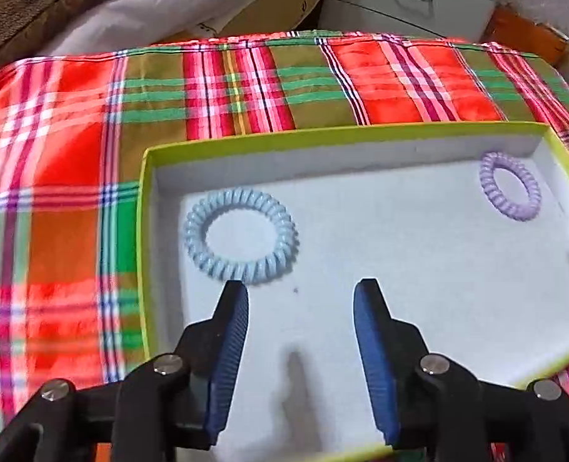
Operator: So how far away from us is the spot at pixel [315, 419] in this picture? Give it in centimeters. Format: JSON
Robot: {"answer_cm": 15.5}
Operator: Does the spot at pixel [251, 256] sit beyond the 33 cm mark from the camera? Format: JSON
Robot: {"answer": false}
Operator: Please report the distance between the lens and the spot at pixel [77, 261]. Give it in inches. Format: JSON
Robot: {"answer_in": 6.9}
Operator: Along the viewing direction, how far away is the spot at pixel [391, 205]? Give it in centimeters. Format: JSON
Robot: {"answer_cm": 21.5}
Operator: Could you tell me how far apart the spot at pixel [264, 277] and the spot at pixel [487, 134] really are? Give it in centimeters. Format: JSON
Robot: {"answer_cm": 17.5}
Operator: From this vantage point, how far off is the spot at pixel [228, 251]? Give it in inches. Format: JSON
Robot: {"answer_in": 7.5}
